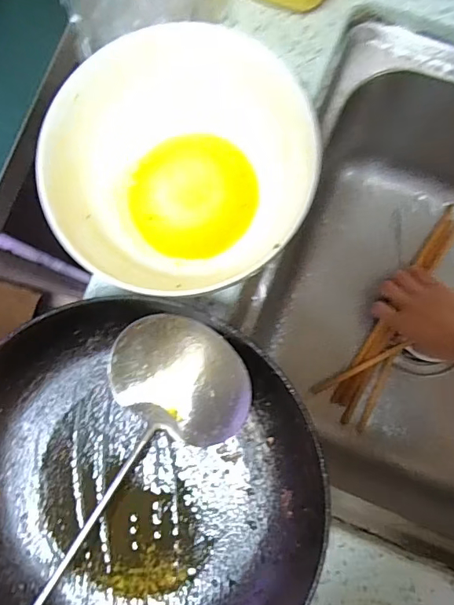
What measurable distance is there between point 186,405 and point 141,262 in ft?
0.366

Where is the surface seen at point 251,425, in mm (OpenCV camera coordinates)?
(18, 90, 338)

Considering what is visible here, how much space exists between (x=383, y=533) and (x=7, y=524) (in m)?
0.286

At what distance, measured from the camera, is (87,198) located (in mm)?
336

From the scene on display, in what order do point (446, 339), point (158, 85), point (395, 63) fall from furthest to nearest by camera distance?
1. point (446, 339)
2. point (395, 63)
3. point (158, 85)

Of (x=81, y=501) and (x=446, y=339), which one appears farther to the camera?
(x=446, y=339)

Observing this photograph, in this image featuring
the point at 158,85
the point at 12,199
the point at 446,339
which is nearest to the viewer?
the point at 158,85

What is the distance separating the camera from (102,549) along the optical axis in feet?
1.121

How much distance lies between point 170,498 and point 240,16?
392 millimetres

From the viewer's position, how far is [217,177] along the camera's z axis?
1.191ft

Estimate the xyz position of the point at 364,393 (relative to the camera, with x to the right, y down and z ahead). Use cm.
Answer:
(16.5, 10.9, 55.1)

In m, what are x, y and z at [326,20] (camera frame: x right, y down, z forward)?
(0.082, -0.232, 0.378)

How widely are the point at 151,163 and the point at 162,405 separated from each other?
0.187 meters

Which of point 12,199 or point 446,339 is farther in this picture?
point 446,339

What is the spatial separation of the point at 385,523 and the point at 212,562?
0.139 metres

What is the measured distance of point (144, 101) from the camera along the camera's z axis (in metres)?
0.333

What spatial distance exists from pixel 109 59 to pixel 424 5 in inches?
10.33

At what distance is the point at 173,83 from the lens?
32.4 cm

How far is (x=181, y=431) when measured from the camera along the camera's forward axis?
340 millimetres

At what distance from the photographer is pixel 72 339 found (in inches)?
13.41

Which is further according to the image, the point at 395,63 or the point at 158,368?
the point at 395,63

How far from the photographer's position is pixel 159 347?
33.9 centimetres

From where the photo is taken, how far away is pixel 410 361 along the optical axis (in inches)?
21.90
